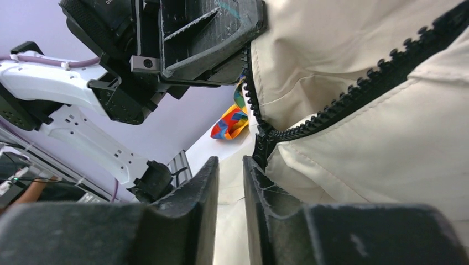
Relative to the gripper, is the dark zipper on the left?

no

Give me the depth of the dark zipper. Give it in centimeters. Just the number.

7.9

